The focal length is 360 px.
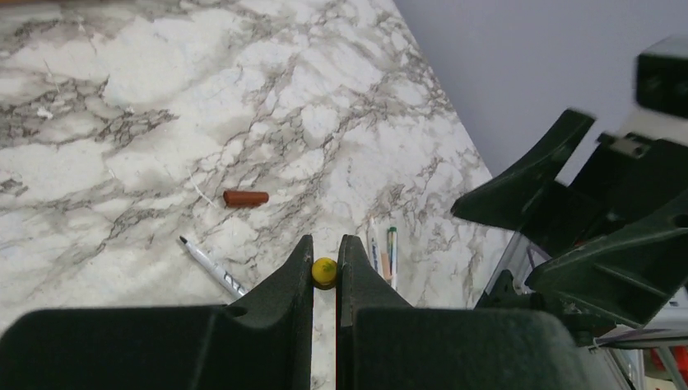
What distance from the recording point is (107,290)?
0.236 metres

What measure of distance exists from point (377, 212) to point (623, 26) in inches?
20.31

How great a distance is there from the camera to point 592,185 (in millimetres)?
248

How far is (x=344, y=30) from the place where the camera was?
553mm

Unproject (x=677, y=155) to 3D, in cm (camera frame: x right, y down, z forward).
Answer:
(19.5, -2.3, 20.5)

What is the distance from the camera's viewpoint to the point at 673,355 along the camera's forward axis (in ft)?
3.634

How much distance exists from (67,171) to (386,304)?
26.4 centimetres

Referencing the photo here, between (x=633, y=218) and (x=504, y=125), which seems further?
(x=504, y=125)

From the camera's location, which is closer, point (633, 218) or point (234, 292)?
point (633, 218)

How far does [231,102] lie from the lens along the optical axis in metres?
0.359

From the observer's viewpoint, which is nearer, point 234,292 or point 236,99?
point 234,292

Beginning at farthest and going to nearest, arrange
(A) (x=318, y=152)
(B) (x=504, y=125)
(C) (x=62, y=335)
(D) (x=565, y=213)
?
(B) (x=504, y=125) → (A) (x=318, y=152) → (D) (x=565, y=213) → (C) (x=62, y=335)

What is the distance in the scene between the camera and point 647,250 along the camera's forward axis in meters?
0.188

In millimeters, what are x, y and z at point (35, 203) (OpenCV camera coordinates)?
(-198, 5, 228)

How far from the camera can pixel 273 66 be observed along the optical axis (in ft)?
1.374

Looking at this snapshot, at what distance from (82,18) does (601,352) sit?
1.040 m

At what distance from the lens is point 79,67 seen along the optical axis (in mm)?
276

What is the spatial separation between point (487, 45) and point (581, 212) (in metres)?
0.552

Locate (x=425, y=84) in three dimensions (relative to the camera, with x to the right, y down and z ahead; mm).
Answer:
(154, -209, 675)

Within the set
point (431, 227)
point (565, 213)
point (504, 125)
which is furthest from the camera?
point (504, 125)

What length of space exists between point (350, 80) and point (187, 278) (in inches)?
14.06

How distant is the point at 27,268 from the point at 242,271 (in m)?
0.139

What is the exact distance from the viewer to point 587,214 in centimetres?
23.8
